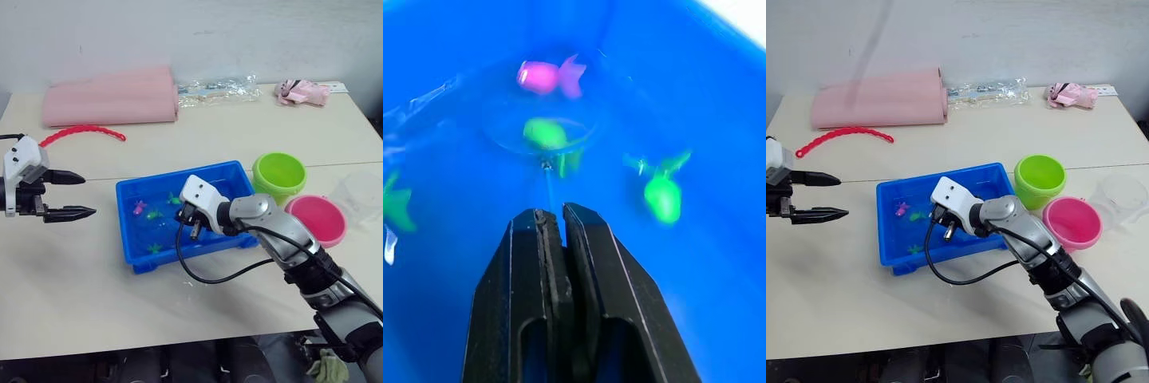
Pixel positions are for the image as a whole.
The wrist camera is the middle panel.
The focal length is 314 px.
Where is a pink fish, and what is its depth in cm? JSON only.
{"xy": [550, 76], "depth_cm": 18.0}
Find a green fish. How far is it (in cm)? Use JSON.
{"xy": [544, 131], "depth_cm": 16.7}
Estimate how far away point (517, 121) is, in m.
0.173
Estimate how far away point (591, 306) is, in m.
0.059
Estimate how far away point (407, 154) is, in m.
0.163
